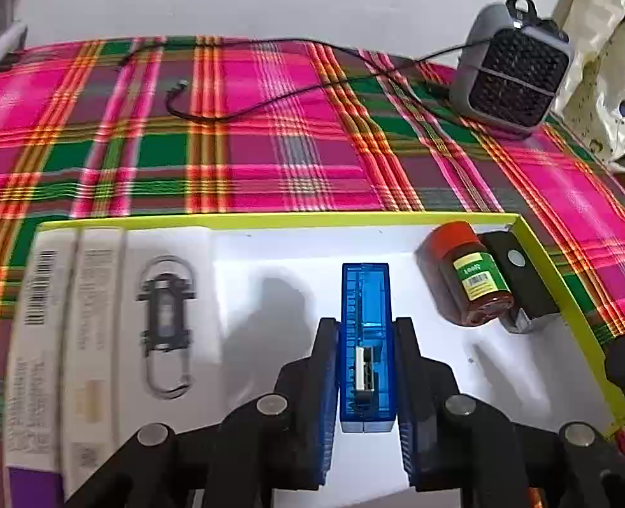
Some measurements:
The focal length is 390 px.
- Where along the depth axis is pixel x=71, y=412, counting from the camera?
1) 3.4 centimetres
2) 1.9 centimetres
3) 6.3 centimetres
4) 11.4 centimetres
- 4)
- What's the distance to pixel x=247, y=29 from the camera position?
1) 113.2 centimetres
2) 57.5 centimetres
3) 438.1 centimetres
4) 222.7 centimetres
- 2)
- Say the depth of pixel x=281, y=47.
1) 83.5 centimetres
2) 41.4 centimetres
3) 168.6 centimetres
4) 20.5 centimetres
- 2)
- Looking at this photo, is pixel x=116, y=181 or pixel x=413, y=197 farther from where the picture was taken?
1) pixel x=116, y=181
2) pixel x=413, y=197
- 2)
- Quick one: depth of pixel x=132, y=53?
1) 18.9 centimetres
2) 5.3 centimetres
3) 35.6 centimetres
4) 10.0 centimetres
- 3)
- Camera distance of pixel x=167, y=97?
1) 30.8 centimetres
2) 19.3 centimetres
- 1)
